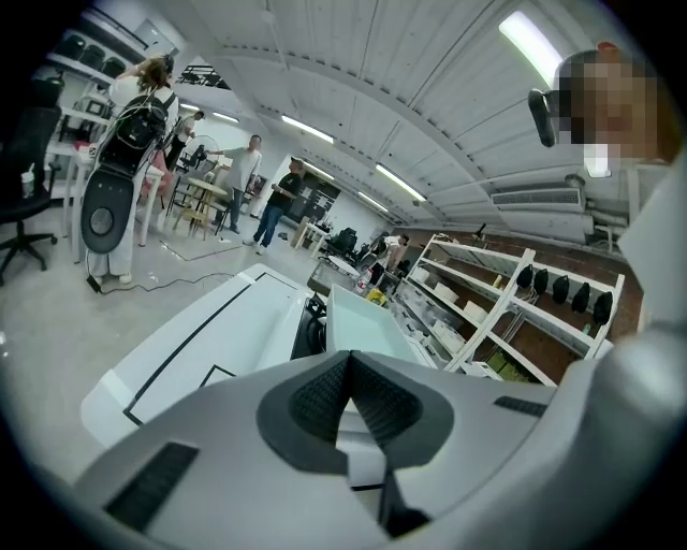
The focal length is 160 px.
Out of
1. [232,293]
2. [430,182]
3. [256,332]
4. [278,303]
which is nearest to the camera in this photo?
[256,332]

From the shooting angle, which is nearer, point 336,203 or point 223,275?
point 223,275

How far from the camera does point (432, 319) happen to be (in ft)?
7.052

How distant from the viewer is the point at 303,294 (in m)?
0.374

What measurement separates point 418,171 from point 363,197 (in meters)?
2.227

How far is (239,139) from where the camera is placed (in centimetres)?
354.2

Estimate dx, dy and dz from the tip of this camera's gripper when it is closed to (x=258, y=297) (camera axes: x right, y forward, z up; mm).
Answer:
(-238, 281, -5)

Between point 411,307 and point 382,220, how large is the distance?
3.180m

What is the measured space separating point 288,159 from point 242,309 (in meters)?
5.511

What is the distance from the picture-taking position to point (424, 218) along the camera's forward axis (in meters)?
4.675

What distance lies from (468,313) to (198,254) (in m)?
3.306

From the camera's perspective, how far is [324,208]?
4911 mm

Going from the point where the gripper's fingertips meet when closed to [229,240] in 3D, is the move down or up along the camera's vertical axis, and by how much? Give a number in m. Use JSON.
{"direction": "up", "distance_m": 0.630}

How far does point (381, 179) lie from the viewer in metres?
4.028

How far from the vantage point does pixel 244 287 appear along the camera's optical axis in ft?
1.273

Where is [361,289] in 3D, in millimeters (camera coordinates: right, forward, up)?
(137, 1508, -139)

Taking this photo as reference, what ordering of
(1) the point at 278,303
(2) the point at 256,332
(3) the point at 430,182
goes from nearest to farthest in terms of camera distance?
(2) the point at 256,332 → (1) the point at 278,303 → (3) the point at 430,182

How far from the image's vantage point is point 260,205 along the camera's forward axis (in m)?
4.390

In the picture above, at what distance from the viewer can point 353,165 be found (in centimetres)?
407.9

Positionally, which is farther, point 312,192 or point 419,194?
point 312,192

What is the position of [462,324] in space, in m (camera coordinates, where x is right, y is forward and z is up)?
(1.665, 2.005, -0.726)

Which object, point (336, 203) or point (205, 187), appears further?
point (336, 203)

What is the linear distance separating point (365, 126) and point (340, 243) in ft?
10.003

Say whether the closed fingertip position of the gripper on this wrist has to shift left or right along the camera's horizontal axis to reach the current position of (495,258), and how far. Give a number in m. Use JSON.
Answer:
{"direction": "right", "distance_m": 1.935}

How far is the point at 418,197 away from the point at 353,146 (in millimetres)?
1883

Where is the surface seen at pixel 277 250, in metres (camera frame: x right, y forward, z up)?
(-1.420, 3.176, 0.492)

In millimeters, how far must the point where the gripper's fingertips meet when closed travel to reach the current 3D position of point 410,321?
2687
